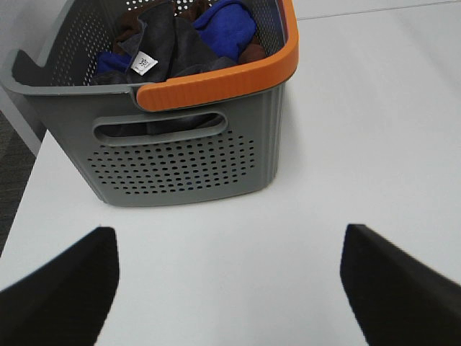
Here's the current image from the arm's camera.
Operator: Need the left-right offset of the small white tag wrt the fingertips. (Unit: centimetres)
Robot: left 10.1
Operator: Estimate depth: the small white tag. (Unit: centimetres)
Robot: 43.9
Operator: To aim straight at the small white tag, how far up or down in the end effector's frame should the gripper travel (centimetres)?
Robot: up 2.5
